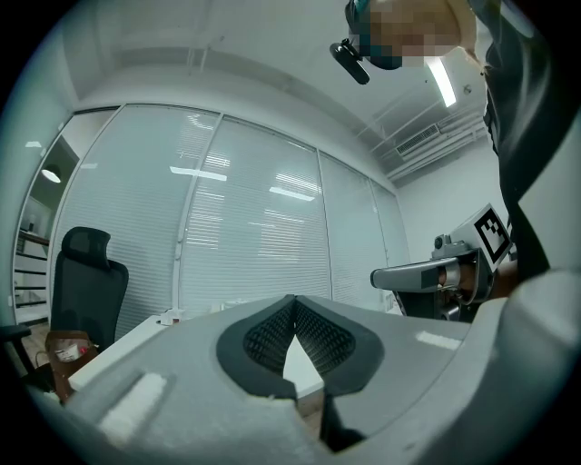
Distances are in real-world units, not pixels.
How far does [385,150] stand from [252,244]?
3.330 metres

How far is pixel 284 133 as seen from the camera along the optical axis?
4.150ft

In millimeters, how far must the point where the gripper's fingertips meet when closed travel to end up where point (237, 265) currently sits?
780

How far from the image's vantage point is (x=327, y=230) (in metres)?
1.212

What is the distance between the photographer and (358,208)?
1564 mm

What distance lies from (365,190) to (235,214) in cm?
177.0

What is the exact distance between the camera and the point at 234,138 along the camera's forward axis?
0.996m

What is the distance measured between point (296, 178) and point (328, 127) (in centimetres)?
137.1

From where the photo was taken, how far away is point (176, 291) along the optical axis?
562mm

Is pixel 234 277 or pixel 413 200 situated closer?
pixel 234 277

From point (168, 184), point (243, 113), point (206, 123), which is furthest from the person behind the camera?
point (243, 113)

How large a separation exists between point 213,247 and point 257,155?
822 mm

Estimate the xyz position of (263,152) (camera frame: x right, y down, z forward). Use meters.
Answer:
(-0.258, -0.693, 1.104)

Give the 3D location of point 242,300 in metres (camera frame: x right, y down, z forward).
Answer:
(-0.302, 0.423, 0.747)

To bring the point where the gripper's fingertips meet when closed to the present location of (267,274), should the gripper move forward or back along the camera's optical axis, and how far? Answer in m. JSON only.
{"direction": "forward", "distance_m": 0.754}

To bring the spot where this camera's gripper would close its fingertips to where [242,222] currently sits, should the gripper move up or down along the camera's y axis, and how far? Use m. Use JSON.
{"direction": "up", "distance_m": 0.101}

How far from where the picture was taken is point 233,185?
89.9cm

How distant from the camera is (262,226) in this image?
0.935 metres

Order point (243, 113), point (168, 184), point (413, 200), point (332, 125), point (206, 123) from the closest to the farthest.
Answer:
point (168, 184) → point (206, 123) → point (243, 113) → point (332, 125) → point (413, 200)

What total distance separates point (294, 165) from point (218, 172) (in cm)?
69.4

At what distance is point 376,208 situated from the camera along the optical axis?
182.7cm

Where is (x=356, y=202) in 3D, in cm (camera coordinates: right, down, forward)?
(78.2, -34.8, 158.3)

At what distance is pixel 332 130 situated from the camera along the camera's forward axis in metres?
1.841

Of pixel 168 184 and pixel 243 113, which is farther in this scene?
pixel 243 113

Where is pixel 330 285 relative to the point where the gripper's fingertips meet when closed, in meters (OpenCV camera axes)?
(0.311, 0.413, 0.970)

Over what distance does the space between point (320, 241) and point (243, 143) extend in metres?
1.083

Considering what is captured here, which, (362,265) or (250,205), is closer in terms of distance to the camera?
(250,205)
